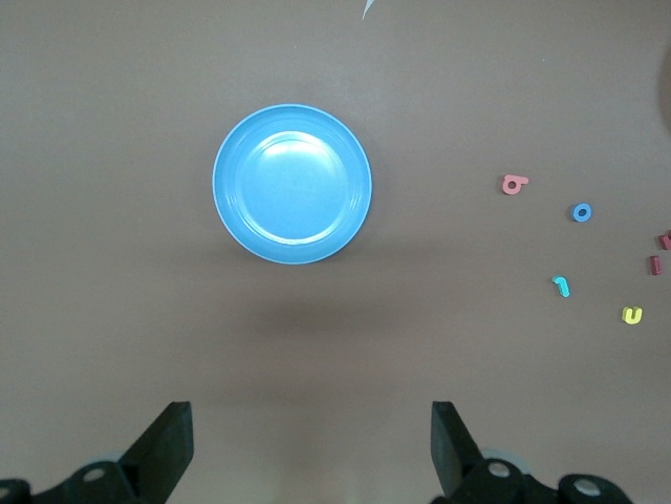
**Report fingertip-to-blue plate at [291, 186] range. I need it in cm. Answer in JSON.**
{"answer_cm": 39.2}

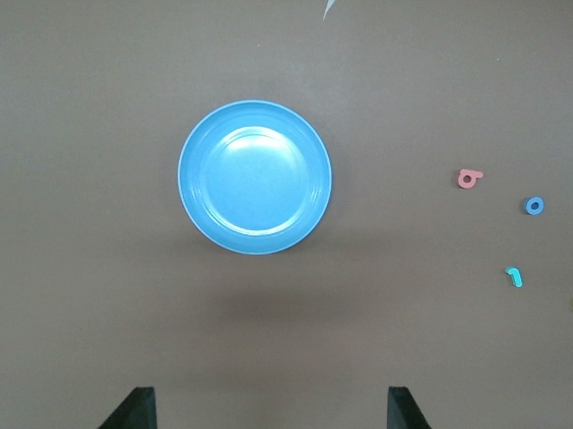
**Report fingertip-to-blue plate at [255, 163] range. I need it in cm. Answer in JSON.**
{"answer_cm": 39.7}

